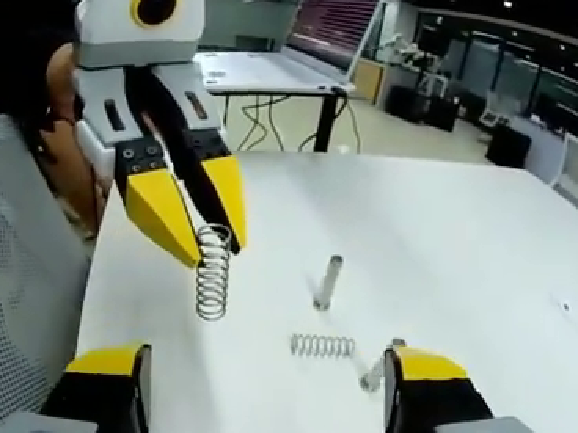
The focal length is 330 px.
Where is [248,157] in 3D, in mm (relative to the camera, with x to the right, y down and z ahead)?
(-70, -104, 577)

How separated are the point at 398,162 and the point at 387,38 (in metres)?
5.26

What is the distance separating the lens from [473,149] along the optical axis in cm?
407.7

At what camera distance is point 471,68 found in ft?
14.98

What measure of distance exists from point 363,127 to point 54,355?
12.691 ft

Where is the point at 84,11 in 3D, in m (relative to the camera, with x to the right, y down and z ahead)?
(-0.110, -0.113, 0.131)

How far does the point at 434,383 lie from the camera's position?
0.12m

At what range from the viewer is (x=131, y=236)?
34.3 cm

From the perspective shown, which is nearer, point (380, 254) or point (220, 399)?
point (220, 399)

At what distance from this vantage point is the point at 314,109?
3920 mm

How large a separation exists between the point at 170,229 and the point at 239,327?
16.3cm

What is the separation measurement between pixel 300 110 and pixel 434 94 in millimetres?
2243

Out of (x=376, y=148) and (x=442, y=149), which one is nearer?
(x=376, y=148)

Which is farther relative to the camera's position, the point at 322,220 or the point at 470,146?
the point at 470,146

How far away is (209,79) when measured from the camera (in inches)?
18.73

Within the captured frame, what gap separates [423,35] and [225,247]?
18.363 ft

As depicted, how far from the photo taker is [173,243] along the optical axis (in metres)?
0.14

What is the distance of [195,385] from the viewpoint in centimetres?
21.5

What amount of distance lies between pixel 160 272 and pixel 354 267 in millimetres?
208

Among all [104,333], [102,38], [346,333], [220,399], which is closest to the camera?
[102,38]

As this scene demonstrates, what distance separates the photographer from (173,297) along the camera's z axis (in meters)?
0.28

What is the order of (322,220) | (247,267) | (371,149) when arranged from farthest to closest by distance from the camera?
(371,149), (322,220), (247,267)

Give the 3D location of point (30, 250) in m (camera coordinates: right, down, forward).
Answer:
(-0.212, 0.030, 0.214)
